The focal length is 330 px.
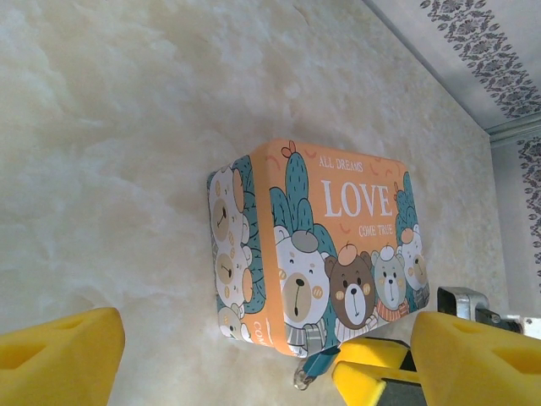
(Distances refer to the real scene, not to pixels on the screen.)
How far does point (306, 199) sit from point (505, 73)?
653 mm

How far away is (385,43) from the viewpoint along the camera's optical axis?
490mm

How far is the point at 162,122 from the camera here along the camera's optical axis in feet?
0.77

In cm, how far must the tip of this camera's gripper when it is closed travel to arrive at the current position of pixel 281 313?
9.1

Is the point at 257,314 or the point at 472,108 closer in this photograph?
the point at 257,314

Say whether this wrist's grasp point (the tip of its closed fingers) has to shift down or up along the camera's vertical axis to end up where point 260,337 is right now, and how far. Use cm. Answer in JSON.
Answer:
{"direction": "down", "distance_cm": 4.6}

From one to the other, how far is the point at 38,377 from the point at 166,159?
184 mm

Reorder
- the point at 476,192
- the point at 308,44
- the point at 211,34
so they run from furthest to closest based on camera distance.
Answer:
the point at 476,192 → the point at 308,44 → the point at 211,34

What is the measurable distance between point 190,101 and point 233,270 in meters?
0.13

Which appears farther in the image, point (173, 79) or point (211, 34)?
point (211, 34)

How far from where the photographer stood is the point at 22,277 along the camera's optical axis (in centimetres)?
16.9

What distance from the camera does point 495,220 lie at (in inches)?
26.46

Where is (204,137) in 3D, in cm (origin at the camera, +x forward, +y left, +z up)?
(25.6, 4.6, 5.2)

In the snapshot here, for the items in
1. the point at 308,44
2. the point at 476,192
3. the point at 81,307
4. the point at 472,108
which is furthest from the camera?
the point at 472,108

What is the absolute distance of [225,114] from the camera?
0.896 feet

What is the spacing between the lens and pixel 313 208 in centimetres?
21.1

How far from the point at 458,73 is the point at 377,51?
10.87 inches

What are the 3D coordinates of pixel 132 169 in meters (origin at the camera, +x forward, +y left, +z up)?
(0.215, 0.086, 0.023)

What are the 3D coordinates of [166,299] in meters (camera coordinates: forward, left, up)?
(0.214, 0.064, -0.061)

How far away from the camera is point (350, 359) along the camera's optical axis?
281 millimetres

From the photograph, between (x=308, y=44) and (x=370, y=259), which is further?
(x=308, y=44)

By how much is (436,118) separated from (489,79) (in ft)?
0.64

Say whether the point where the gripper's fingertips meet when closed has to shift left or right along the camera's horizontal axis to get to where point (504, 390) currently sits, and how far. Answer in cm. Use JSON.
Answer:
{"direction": "right", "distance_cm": 4.3}

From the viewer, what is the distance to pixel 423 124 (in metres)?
0.53

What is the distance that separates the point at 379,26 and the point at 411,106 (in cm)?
12.6

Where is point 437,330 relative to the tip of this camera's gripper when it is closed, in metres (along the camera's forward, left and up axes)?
(-0.012, -0.042, 0.003)

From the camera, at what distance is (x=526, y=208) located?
2.334ft
